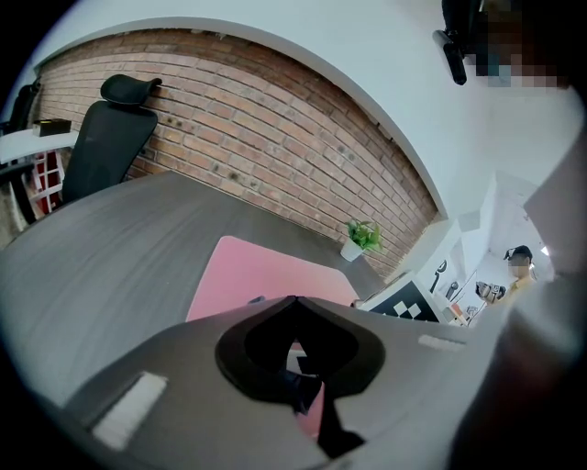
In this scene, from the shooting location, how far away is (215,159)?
51.7cm

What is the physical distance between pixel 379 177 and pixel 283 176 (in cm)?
54.6

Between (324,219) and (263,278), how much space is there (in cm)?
54.8

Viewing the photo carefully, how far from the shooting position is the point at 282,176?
61.2 centimetres

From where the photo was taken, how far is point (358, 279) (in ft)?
1.754

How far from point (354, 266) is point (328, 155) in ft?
1.815

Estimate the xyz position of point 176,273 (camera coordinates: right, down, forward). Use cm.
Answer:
(-20.1, 7.1, 18.6)

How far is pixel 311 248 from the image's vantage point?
0.567 metres

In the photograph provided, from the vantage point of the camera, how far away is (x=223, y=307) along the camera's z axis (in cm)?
18.9

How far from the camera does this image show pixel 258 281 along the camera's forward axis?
276mm

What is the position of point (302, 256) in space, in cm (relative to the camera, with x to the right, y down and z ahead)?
(2.4, 8.7, 47.0)

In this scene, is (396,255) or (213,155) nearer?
(213,155)

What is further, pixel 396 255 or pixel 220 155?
pixel 396 255

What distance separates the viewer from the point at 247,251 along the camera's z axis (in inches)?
13.41

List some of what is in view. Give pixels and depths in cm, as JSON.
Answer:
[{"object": "red brick wall", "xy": [275, 138], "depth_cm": 52.8}]

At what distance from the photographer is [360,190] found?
0.714 metres

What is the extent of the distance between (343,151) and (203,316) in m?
0.772

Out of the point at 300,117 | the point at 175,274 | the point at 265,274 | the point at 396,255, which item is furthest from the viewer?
the point at 396,255
